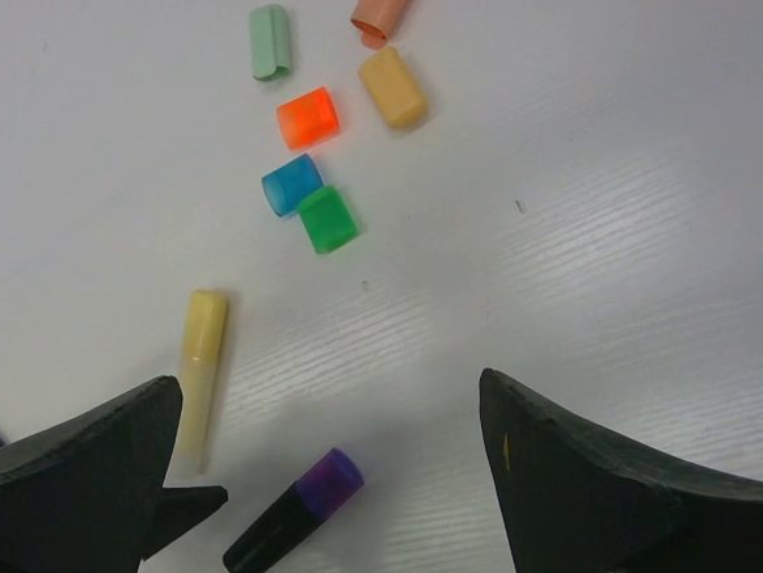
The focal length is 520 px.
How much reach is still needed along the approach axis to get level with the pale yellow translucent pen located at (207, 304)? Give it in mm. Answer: 124 mm more.
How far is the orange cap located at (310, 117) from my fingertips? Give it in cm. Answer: Looks like 19.6 cm.
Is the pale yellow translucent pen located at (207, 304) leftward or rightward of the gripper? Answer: I'm going with left.
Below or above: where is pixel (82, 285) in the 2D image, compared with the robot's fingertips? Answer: In the 2D image, pixel (82, 285) is above the robot's fingertips.
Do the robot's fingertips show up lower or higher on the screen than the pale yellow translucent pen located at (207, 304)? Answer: In the image, the robot's fingertips appear lower than the pale yellow translucent pen located at (207, 304).
